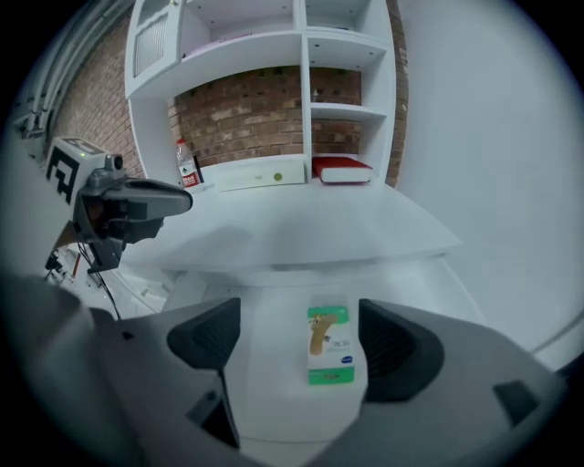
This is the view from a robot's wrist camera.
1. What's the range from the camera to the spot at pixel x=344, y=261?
The depth is 17.9 centimeters.
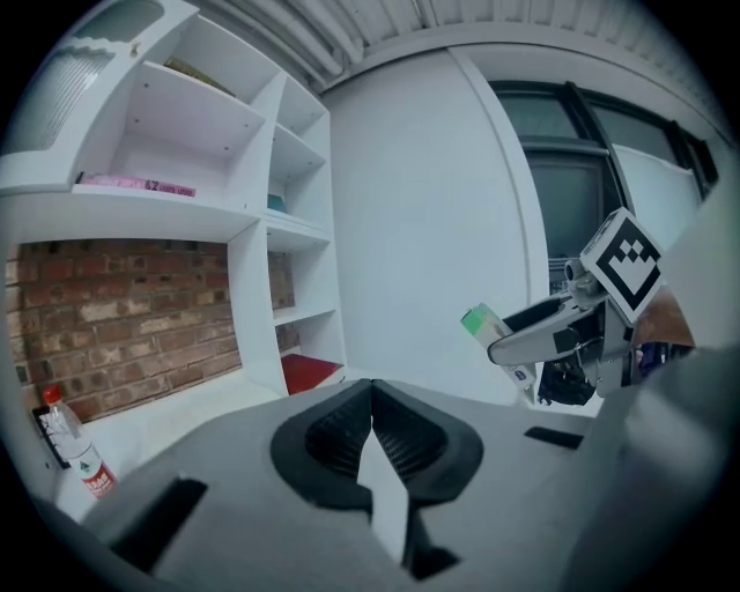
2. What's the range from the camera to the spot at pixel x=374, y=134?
The depth is 80.9 centimeters.
